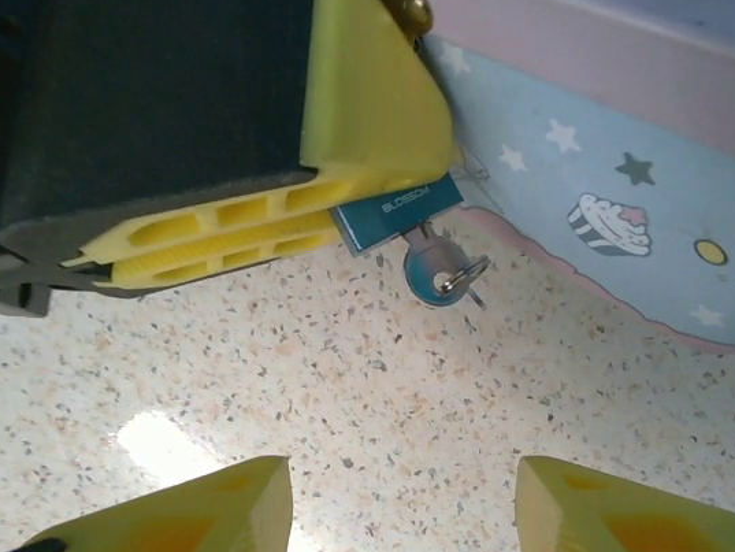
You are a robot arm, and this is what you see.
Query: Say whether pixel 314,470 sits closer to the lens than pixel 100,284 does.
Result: no
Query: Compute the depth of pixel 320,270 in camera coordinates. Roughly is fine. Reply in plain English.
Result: Approximately 0.20 m.
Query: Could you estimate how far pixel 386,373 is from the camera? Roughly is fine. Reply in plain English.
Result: About 0.19 m from the camera.
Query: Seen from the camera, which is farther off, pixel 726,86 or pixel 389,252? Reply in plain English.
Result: I'd go with pixel 389,252.
